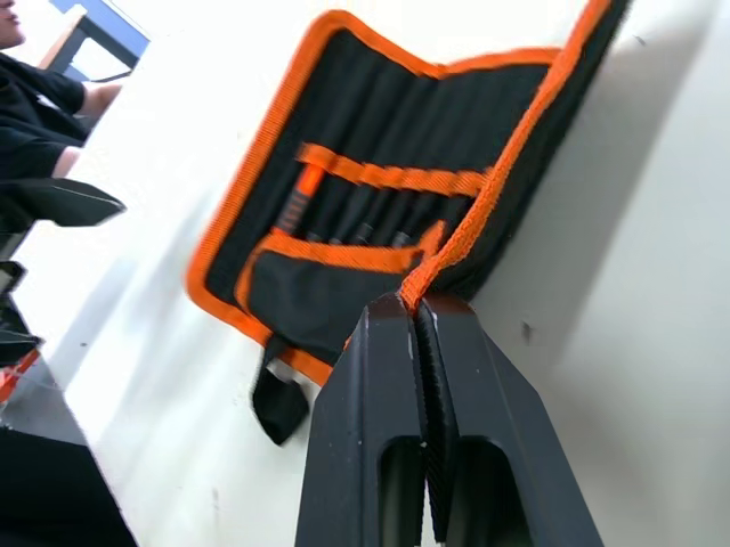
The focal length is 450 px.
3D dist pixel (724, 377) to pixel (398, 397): 8.0 centimeters
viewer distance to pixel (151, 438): 23.0 centimeters
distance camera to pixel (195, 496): 19.0 centimeters
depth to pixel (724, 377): 9.5 centimeters
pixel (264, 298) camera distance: 19.4 centimeters
